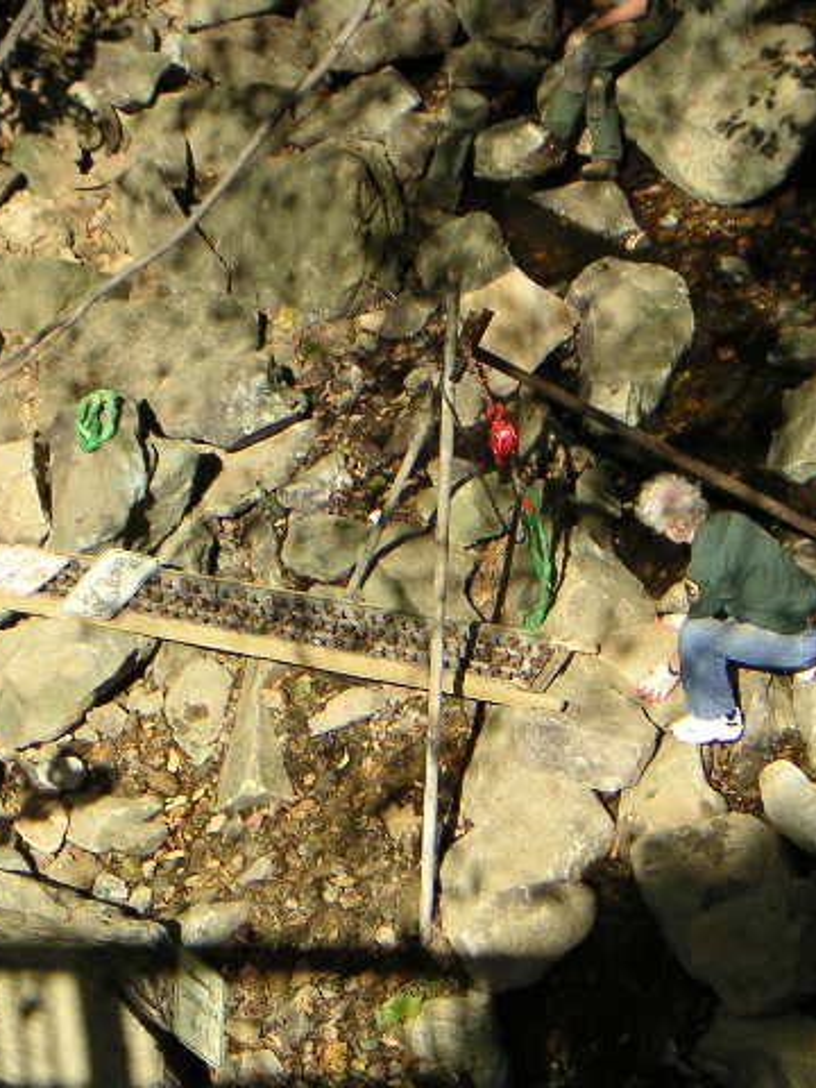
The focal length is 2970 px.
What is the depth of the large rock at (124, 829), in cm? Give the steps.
Endpoints: (68, 826), (169, 827)
Actual size ≈ 36.9 cm
Size in the image = √((169 - 68)² + (827 - 826)²) = 101 px
Distance from the camera = focal length × actual size / size in the image = 2970 × 36.9 / 101 = 1085.1 cm
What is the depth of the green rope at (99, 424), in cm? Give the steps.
Endpoints: (94, 390), (94, 451)
Actual size ≈ 23.8 cm
Size in the image = 451 - 390 = 61 px
Distance from the camera = focal length × actual size / size in the image = 2970 × 23.8 / 61 = 1158.8 cm
